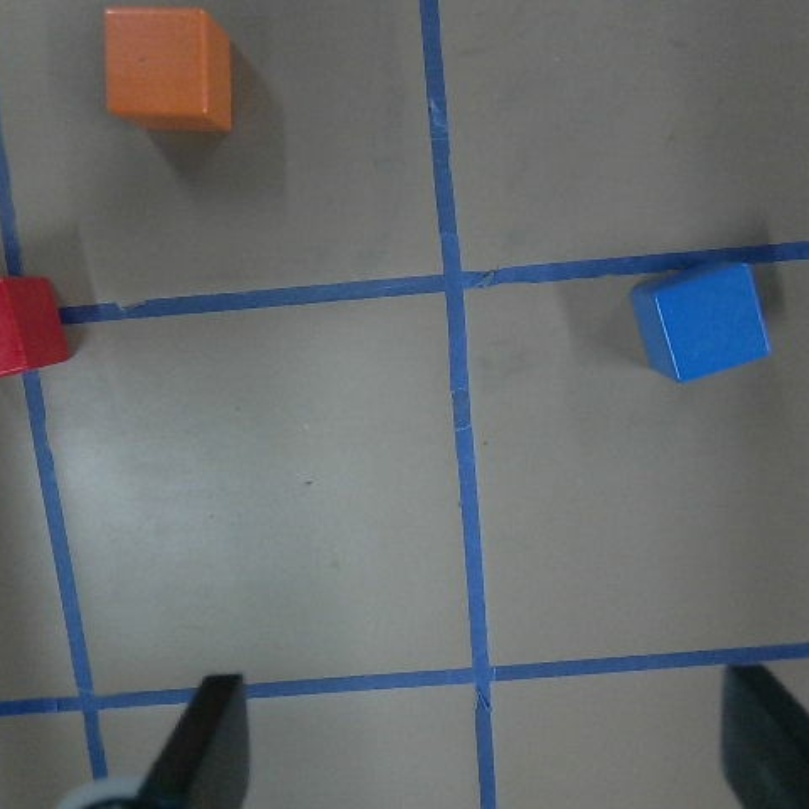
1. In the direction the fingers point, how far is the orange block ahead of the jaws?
23.1 centimetres.
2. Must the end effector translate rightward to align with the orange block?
Nope.
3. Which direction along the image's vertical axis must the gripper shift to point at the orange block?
Up.
